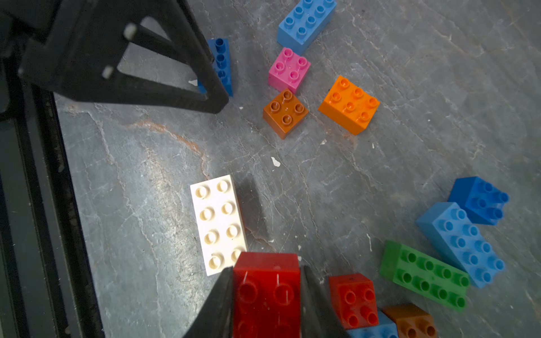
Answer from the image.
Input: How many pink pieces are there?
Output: There is one pink piece.
Input: Work out how far the green brick at [424, 275] is from the camera's viewpoint. Round it. Spell it out.
Output: Sixteen centimetres
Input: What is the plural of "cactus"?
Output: The plural of "cactus" is "cacti" or "cactuses".
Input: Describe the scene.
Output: Colourful toy building bricks are scattered over a scuffed grey surface. A red one is held by the gripper at the bottom, and black mechanical parts are visible on the left.
Input: Which is closer: the point at [410, 27], the point at [125, 215]?
Output: The point at [125, 215]
Input: Estimate the distance between the camera and the point at [381, 235]. Round it. Spell it out.
Output: Nineteen centimetres
Input: Which one is deeper in the image, the red brick at [266, 295] or the point at [225, 200]?
Output: The point at [225, 200]
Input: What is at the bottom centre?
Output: A red toy brick
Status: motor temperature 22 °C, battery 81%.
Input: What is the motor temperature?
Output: The motor temperature is 22 °C.
